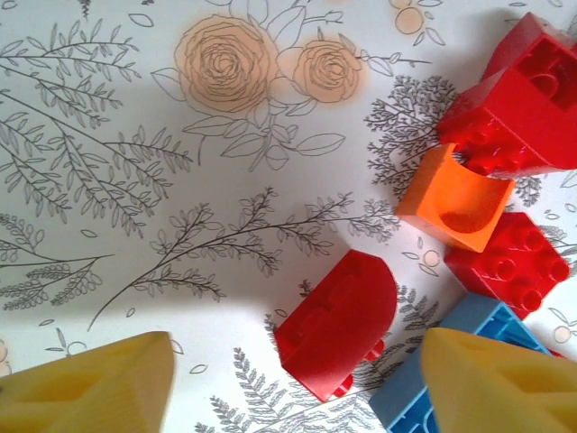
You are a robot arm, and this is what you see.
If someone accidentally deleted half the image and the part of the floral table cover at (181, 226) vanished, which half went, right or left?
left
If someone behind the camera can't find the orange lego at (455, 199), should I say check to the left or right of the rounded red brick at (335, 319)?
right
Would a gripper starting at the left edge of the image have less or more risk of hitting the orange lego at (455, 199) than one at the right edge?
less
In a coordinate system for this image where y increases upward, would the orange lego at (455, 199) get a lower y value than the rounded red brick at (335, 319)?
no
